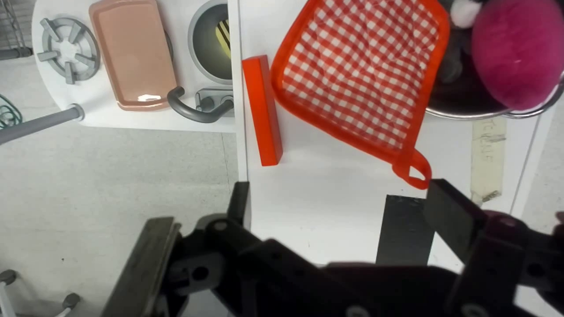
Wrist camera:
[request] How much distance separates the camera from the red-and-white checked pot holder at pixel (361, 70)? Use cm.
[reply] 20.7 centimeters
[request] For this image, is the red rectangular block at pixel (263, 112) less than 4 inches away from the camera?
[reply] No
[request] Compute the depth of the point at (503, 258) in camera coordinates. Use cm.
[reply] 9.1 centimeters
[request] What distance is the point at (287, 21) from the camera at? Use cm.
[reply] 26.5 centimeters
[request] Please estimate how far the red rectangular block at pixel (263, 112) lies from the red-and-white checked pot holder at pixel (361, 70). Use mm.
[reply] 88 millimeters
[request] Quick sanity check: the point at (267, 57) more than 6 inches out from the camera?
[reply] Yes
